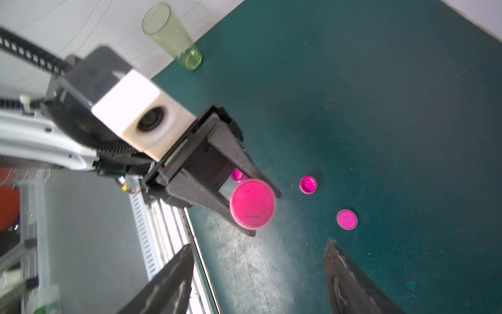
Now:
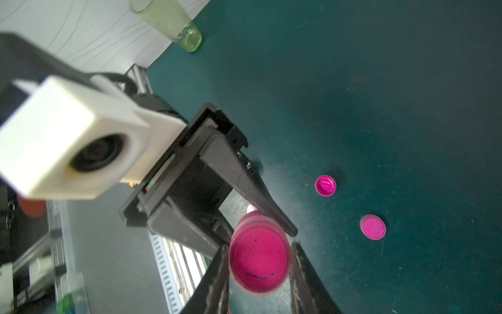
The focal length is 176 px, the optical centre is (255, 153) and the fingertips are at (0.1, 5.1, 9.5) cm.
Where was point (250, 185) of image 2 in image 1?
[246, 159]
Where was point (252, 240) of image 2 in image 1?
[247, 192]
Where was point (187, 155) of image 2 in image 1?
[198, 138]
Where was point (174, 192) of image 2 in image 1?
[187, 166]
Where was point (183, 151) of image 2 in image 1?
[194, 136]
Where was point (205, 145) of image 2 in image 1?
[212, 130]
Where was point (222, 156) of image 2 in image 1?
[225, 138]
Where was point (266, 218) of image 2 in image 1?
[257, 179]
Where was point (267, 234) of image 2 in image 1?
[258, 186]
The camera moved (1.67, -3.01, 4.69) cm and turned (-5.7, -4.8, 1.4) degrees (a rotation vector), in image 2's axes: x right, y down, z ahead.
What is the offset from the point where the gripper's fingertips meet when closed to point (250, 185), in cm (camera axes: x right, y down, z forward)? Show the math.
In image 1: (246, 159)
Lens distortion: small
Without the rotation = (246, 159) rotated by (5.7, 4.8, -1.4) degrees = (261, 142)
Parallax in y = 142 - 185 = -43 px
Pixels from centre = 142 - 153 = -11 px
Depth = (focal length * move down - pixels from centre * move ahead) / parallax = (176 * (-3.01) - (-11) * 4.69) / (-43) = (-529.76 - (-51.59)) / (-43) = -478.17 / (-43) = 11.1 cm
Right of the camera = (x - centre x) * depth / focal length = (250 - 255) * 11.1 / 176 = -0.3 cm
Down from the camera = (y - centre y) * depth / focal length = (185 - 153) * 11.1 / 176 = 2.0 cm
Offset = (right, down, depth) - fingertips = (-0.3, 2.0, 11.1) - (0.1, 5.1, 9.5) = (-0.4, -3.1, 1.6) cm
Between the fingers? no
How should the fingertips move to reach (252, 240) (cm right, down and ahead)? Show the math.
In image 1: (247, 192)
Lens distortion: small
Without the rotation = (247, 192) rotated by (5.7, 4.8, -1.4) degrees = (263, 174)
Parallax in y = 174 - 240 = -66 px
Pixels from centre = 174 - 153 = 21 px
Depth = (focal length * move down - pixels from centre * move ahead) / parallax = (176 * (-3.01) - 21 * 4.69) / (-66) = (-529.76 - 98.49) / (-66) = -628.25 / (-66) = 9.5 cm
Right of the camera: about -0.2 cm
Down from the camera: about 4.4 cm
Offset = (right, down, depth) - fingertips = (-0.2, 4.4, 9.5) - (0.1, 5.1, 9.5) = (-0.3, -0.7, 0.0) cm
Between the fingers? yes
